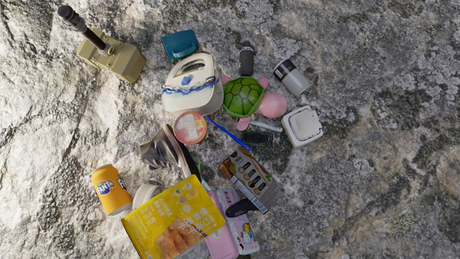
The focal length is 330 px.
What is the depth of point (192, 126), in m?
0.94
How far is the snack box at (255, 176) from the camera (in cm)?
96.2
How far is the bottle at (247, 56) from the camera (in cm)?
104.1
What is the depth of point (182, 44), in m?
0.99
